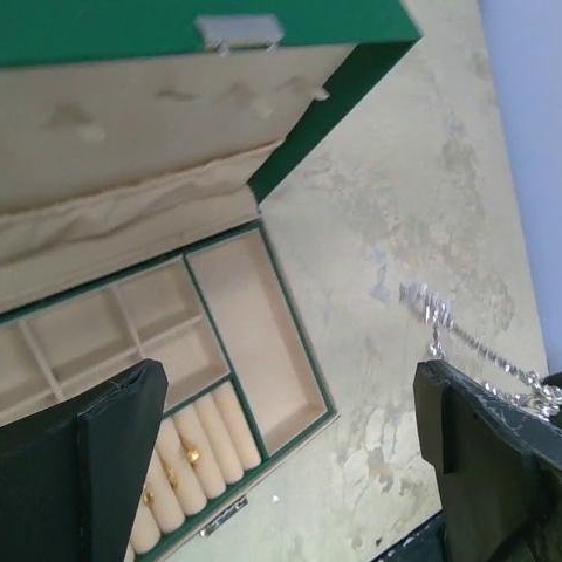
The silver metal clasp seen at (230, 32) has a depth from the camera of 16 centimetres.
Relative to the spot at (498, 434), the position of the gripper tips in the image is higher.
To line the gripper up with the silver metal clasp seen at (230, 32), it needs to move 2 centimetres left.
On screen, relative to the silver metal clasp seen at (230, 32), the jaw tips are lower.
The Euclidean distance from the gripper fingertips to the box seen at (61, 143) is 13 centimetres.
